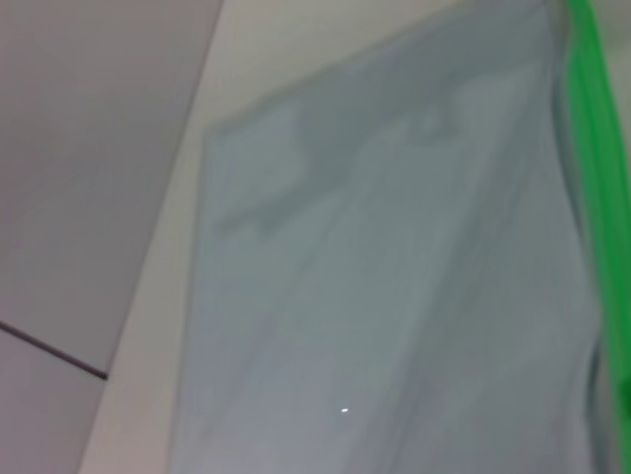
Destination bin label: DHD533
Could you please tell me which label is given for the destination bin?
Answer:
The destination bin label is DHD533.
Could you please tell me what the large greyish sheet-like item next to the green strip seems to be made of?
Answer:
Thin, translucent plastic
Determine whether the spot at pixel <382, 130> is positioned farther from the camera than the spot at pixel <374, 384>. (Y/N)
Answer:
Y
Kindly provide the distance between the spot at pixel <482, 43> and the bag at pixel <385, 289>. Roughly is fine.
Answer:
13 centimetres
Work out how far the spot at pixel <55, 417> is from the camera's viewpoint. Roughly is fine.
Answer:
43 centimetres
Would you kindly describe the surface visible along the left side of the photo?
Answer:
Plain greyish panels with a dark seam
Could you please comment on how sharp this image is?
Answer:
Blurry, with soft edges
